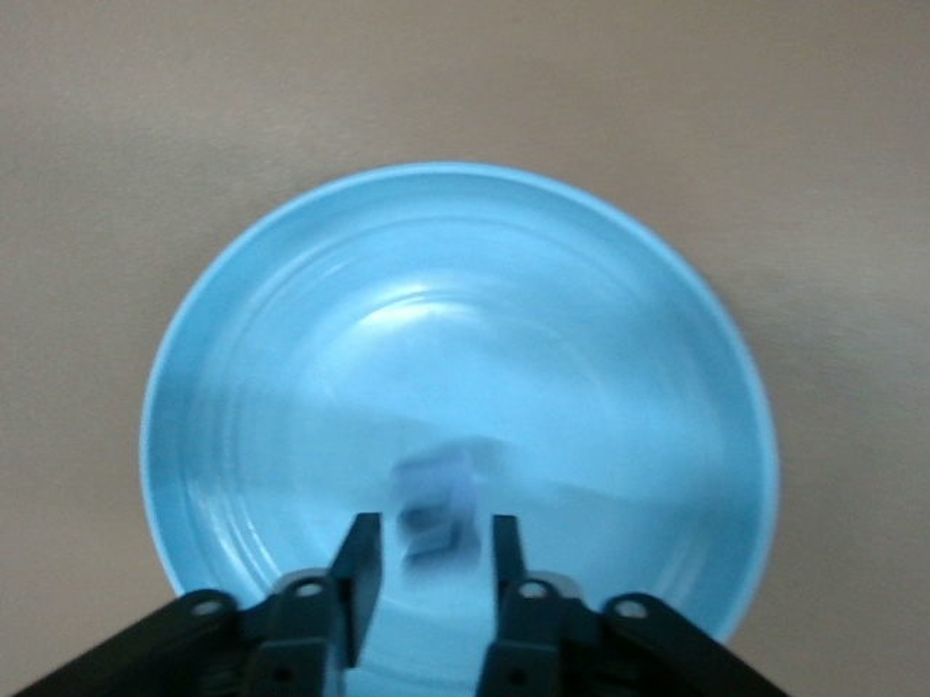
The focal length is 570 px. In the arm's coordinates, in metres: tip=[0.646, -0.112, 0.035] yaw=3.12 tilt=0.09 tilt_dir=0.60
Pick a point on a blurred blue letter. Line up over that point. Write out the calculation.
Blurred blue letter: at (438, 508)
Going straight down, the gripper lands at: (447, 518)
Offset right in the picture: about -0.003 m
Offset up in the picture: about 0.003 m
Picture right, in the arm's axes = (cos(yaw), sin(yaw)) = (cos(3.12), sin(3.12)) = (-1.000, 0.022)
Picture up, in the arm's axes = (-sin(yaw), cos(yaw)) = (-0.022, -1.000)
Move = offset right * picture right + offset up * picture up = -0.003 * (-1.000, 0.022) + 0.003 * (-0.022, -1.000) = (0.003, -0.003) m
Goal = tip + move = (0.646, -0.112) + (0.003, -0.003) = (0.649, -0.115) m
Distance to move = sqrt(0.003^2 + (-0.003)^2) = 0.004 m
Lined up to begin with (within 0.02 m)? 0.004 < 0.02, so yes
